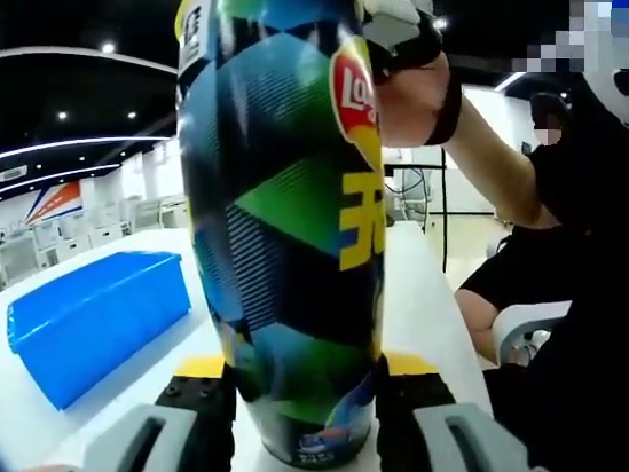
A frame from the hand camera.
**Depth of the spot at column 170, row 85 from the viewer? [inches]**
Roughly 110.3 inches from the viewpoint.

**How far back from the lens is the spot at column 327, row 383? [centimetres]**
Around 6.3 centimetres.

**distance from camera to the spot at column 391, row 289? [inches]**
It's 11.2 inches away.

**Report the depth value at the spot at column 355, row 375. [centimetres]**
Around 6.7 centimetres.

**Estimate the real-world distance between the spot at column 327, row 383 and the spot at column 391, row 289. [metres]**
The distance is about 0.242 metres.

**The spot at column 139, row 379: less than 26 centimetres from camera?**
yes

